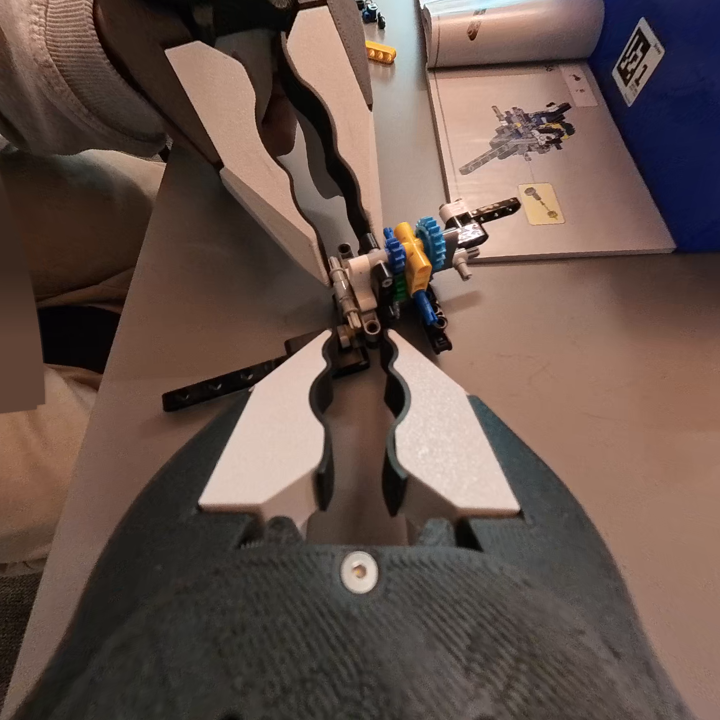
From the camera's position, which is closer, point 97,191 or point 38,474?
point 38,474

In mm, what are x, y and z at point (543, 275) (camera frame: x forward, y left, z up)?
(184, -110, 51)

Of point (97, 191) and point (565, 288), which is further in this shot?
point (97, 191)

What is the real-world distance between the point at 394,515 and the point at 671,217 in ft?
0.773

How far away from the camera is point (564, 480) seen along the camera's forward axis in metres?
0.145

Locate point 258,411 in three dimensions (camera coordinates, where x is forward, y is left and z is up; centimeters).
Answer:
(8.6, 2.9, -1.4)

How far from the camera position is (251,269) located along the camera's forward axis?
0.194 metres

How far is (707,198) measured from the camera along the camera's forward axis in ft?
0.537

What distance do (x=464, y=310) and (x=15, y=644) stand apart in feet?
3.896

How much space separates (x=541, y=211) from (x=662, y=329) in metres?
0.097

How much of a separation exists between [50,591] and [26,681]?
0.030 meters

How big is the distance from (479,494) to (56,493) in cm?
33.8

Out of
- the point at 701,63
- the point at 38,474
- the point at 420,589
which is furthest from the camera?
the point at 38,474

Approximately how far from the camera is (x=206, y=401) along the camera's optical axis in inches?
6.46

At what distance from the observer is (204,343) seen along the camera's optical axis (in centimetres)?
17.7

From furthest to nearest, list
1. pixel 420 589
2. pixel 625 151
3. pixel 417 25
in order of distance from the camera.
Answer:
1. pixel 417 25
2. pixel 625 151
3. pixel 420 589

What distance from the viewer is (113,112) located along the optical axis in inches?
8.26

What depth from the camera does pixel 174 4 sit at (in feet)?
0.366

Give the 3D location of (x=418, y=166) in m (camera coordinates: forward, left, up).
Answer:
(0.221, -0.041, 0.139)

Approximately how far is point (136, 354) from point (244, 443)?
0.141 meters

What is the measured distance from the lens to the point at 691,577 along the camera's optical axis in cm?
12.9

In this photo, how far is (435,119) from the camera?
0.767 ft
